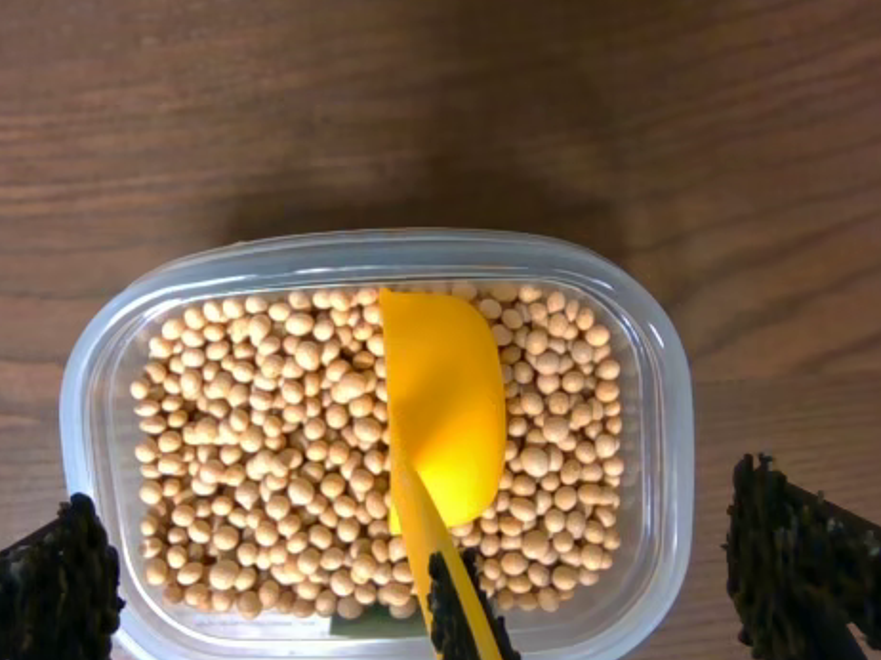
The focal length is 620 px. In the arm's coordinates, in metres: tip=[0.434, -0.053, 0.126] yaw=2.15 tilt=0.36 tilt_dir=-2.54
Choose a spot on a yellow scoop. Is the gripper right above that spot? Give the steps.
Yellow scoop: pixel (441, 355)
Where the gripper would land: (402, 459)
Error right in the image ≈ 0.009 m
Error up in the image ≈ 0.024 m
Image right, in the arm's axes = (cos(yaw), sin(yaw)) = (cos(2.15), sin(2.15)) = (-0.547, 0.837)
Image up, in the arm's axes = (-sin(yaw), cos(yaw)) = (-0.837, -0.547)
Move = error right × image right + error up × image up = 0.009 × (-0.547, 0.837) + 0.024 × (-0.837, -0.547) = (-0.025, -0.006) m
Target = tip + move = (0.434, -0.053) + (-0.025, -0.006) = (0.409, -0.059) m
Distance to move = √((-0.025)² + (-0.006)²) = 0.026 m
Lined up (within 0.02 m)? 0.026 ≥ 0.02, so no
